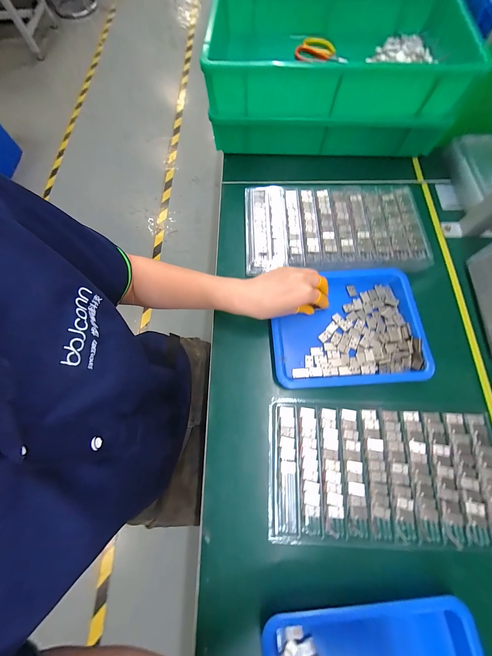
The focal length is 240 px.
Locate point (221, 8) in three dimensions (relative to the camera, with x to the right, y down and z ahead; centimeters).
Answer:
(-5.2, -69.1, 51.2)

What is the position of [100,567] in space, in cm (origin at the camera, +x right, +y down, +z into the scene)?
(-53.8, 88.2, 87.4)

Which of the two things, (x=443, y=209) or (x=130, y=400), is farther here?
(x=443, y=209)

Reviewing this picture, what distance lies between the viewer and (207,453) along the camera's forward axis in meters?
0.32

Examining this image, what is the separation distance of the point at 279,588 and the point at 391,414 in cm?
24.6

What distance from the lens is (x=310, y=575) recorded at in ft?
0.89

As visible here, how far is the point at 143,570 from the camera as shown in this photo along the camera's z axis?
2.835 ft

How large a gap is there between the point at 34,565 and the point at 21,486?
7.3 centimetres

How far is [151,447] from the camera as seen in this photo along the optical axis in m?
0.29

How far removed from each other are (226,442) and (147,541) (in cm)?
99.2

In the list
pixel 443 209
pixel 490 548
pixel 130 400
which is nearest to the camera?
pixel 130 400

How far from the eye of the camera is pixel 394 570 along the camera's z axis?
0.891ft

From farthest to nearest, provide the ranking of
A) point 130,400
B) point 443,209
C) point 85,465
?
point 443,209
point 130,400
point 85,465

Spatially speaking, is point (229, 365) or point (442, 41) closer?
point (229, 365)

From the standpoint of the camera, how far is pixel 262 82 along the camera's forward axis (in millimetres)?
368

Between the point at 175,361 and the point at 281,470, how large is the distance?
0.816 feet

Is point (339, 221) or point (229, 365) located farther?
point (339, 221)

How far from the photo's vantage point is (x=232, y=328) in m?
0.38

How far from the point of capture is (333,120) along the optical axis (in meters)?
0.42

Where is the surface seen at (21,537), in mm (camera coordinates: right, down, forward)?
(-149, 139, 157)

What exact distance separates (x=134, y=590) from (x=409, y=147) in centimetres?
147.1

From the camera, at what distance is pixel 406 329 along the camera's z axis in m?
0.35

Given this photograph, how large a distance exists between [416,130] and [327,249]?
283mm
